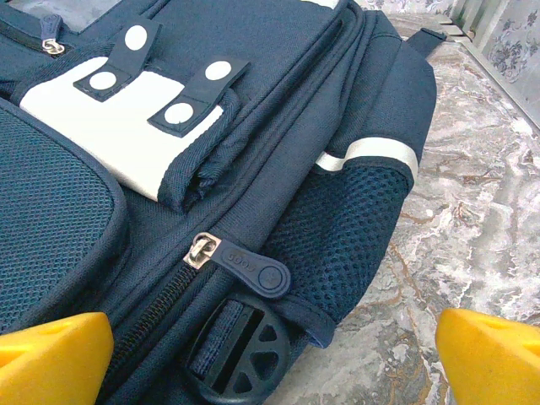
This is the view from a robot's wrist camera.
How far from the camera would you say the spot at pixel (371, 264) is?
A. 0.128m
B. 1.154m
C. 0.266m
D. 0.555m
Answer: A
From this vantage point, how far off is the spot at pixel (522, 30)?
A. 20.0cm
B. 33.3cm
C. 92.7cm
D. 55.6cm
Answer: B
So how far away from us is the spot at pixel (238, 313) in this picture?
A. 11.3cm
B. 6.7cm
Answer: A
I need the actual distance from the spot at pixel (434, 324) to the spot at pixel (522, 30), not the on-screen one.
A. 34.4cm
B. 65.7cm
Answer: A
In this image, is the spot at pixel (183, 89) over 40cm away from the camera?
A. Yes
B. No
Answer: B
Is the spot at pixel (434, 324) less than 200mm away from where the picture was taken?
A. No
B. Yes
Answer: B
